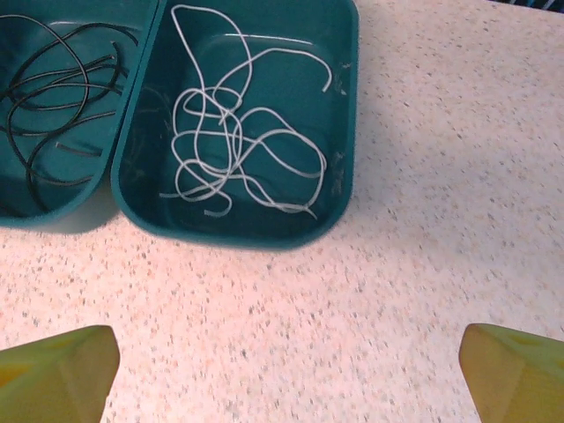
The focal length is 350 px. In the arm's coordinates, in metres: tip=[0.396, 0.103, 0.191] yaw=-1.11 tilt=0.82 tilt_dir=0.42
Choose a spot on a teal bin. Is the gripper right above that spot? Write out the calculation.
Teal bin: pixel (318, 26)
Going straight down, the gripper lands at: (280, 345)
Gap right in the picture ≈ 0.038 m
Gap up in the picture ≈ 0.281 m
Picture right, in the arm's axes = (cos(yaw), sin(yaw)) = (cos(-1.11), sin(-1.11)) = (0.445, -0.896)
Picture up, in the arm's axes = (-sin(yaw), cos(yaw)) = (0.896, 0.445)
Move = gap right × picture right + gap up × picture up = 0.038 × (0.445, -0.896) + 0.281 × (0.896, 0.445) = (0.269, 0.091) m
New position = tip + move = (0.396, 0.103) + (0.269, 0.091) = (0.665, 0.194) m
Distance to move = √(0.269² + 0.091²) = 0.284 m
Lined up (within 0.02 m)? 0.284 ≥ 0.02, so no
